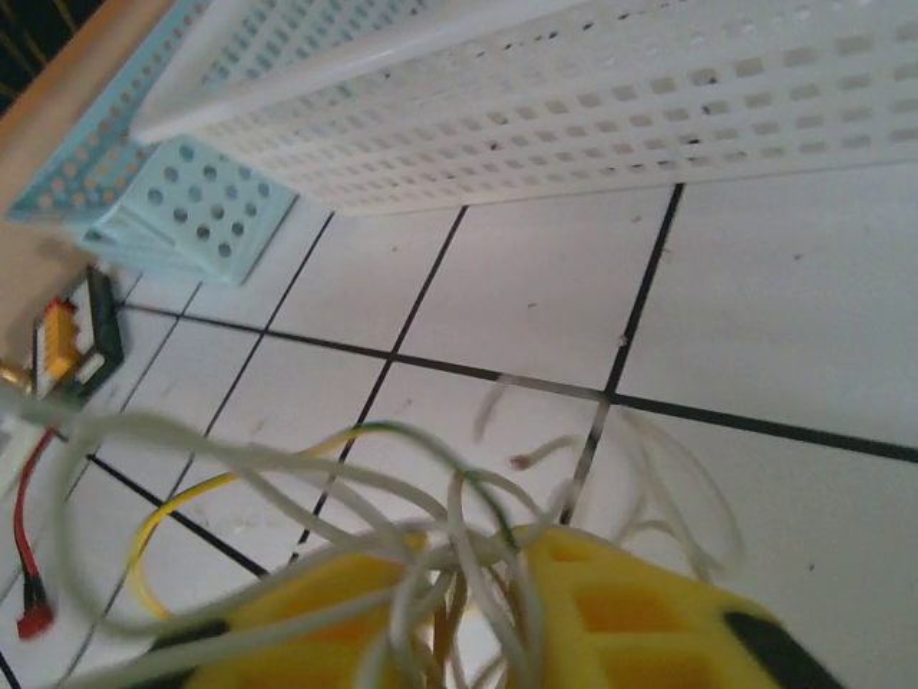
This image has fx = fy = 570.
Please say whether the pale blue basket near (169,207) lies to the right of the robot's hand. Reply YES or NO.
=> NO
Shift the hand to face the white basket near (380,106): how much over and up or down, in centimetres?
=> Just 2.9 centimetres left and 6.1 centimetres up.
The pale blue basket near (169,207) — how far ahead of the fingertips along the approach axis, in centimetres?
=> Estimated 23.5 centimetres.
